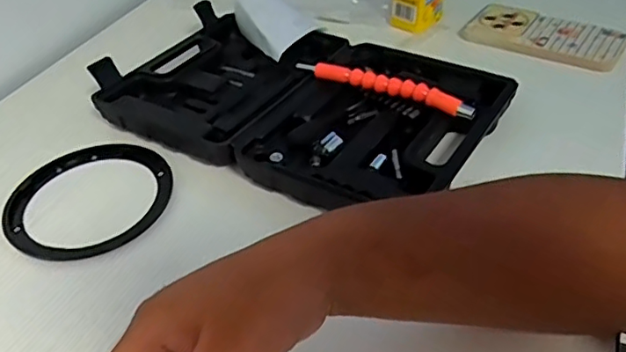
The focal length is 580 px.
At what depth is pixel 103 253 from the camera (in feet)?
1.432

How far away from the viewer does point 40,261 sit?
428 mm

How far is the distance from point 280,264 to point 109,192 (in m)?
0.284

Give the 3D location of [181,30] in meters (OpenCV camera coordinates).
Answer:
(-0.180, -0.200, 0.797)

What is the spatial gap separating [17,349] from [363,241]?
25.3cm

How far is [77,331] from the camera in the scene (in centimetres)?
38.0

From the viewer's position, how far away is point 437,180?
435mm

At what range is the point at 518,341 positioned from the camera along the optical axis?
0.344 metres

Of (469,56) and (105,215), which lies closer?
(105,215)

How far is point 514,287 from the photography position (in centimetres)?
29.7

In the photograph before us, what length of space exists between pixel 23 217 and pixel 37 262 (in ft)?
0.194

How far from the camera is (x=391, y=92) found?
0.510 meters

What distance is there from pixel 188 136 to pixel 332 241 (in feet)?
0.853

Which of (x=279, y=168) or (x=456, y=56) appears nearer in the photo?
(x=279, y=168)

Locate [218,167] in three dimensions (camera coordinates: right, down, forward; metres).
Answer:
(-0.082, -0.007, 0.501)

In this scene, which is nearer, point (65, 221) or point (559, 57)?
point (65, 221)

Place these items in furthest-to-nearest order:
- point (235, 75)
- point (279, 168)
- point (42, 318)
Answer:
point (235, 75), point (279, 168), point (42, 318)

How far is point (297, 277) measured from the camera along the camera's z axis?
0.245 m

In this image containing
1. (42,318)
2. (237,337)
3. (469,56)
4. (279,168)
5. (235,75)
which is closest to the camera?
(237,337)

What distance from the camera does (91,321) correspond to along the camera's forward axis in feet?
1.266

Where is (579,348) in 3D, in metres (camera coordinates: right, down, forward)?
(0.157, 0.102, 0.342)

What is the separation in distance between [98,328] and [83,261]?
0.068 metres

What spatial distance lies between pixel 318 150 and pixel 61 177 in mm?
224
